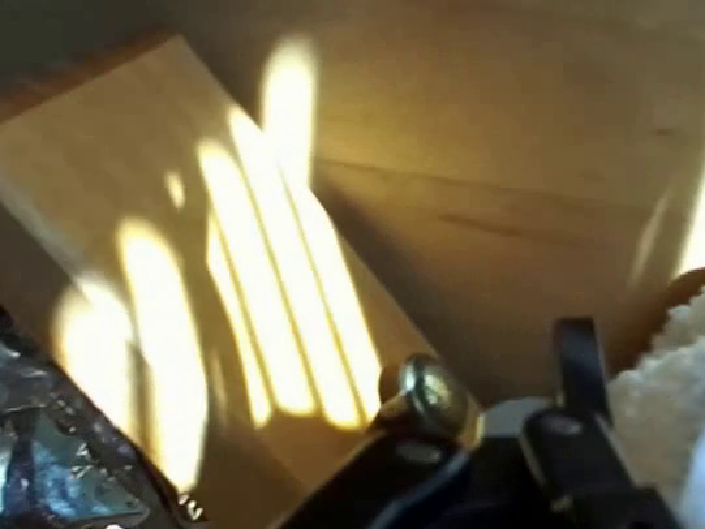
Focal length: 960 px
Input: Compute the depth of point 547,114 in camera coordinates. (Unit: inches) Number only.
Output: 9.3
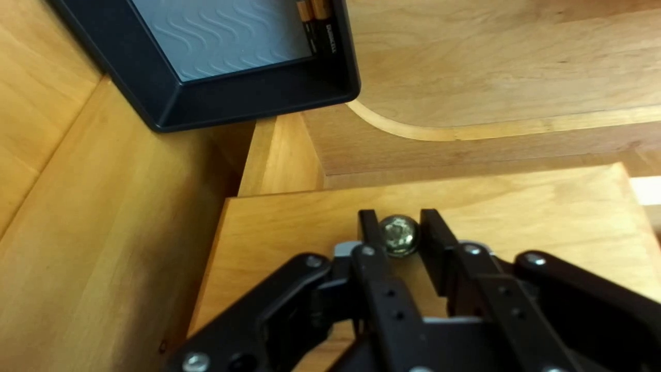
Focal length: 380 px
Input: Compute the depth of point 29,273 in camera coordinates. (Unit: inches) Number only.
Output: 8.2
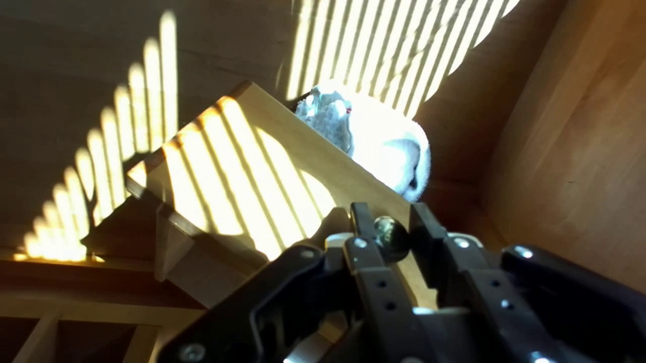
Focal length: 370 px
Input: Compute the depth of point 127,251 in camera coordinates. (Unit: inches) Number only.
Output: 18.4
